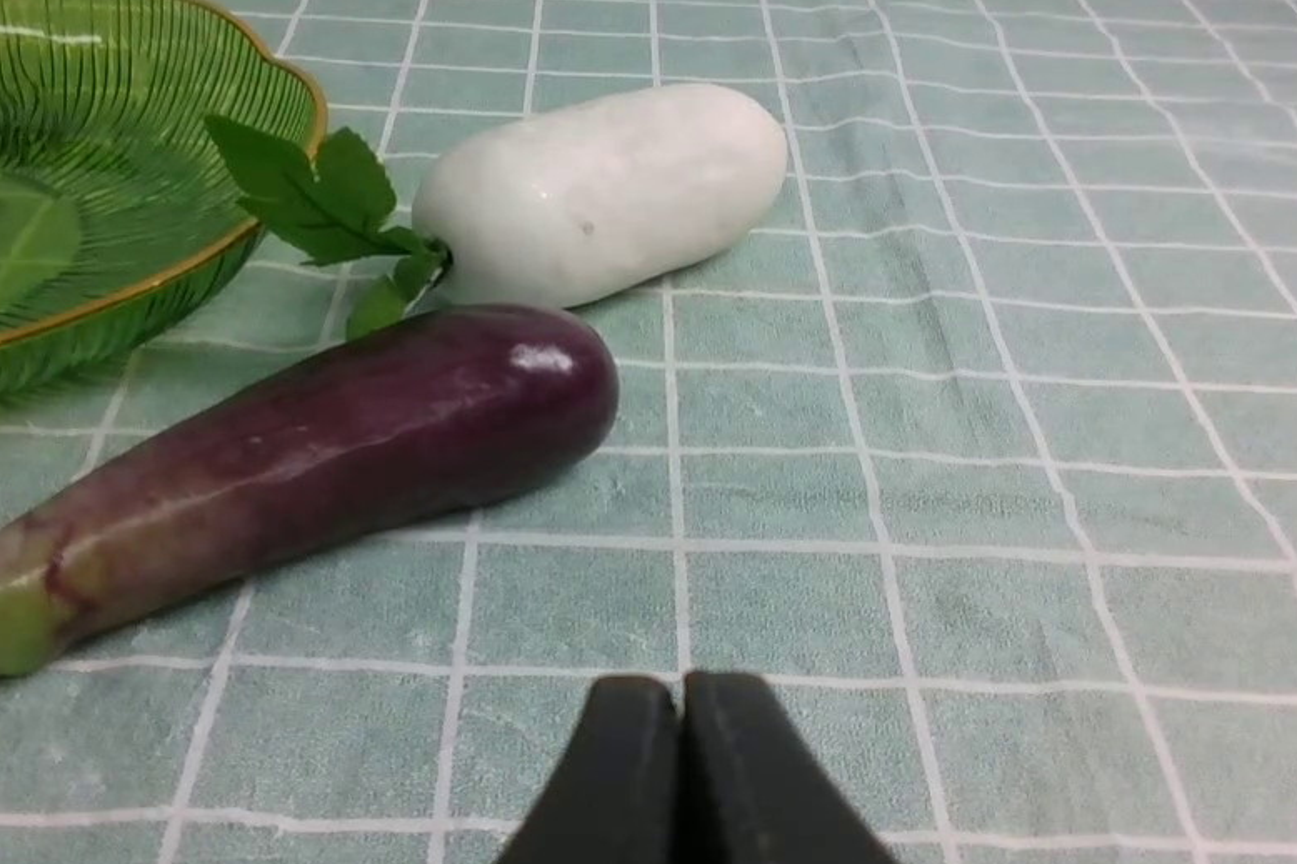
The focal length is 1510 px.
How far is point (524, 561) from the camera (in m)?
0.345
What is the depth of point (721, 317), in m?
0.437
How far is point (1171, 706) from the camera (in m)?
0.318
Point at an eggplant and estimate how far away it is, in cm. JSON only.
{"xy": [284, 466], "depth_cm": 32.0}
